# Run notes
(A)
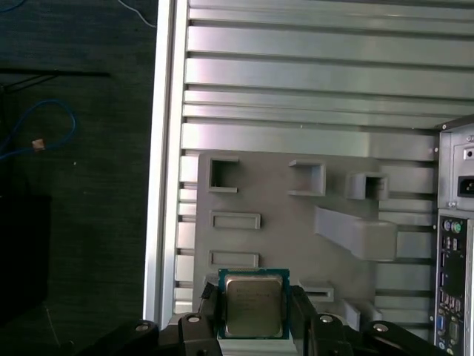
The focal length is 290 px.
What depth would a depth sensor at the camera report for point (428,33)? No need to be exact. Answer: About 14 inches
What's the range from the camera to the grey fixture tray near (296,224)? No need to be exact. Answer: About 14 inches
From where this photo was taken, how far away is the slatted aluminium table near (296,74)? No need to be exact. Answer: About 14 inches
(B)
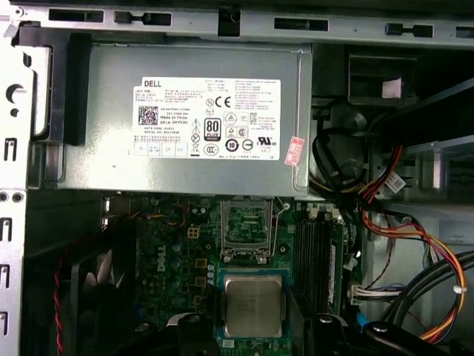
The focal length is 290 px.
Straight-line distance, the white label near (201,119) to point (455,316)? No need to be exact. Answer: About 9 inches
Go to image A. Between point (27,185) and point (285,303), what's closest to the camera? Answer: Point (285,303)
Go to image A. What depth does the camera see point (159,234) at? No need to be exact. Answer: About 14 inches
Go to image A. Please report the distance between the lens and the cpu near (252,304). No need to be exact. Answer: About 6 inches
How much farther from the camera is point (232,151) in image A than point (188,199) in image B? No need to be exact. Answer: 2 inches
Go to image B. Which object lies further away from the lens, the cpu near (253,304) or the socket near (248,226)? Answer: The socket
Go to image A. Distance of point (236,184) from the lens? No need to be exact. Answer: About 14 inches
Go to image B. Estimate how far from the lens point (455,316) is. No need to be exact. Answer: About 9 inches
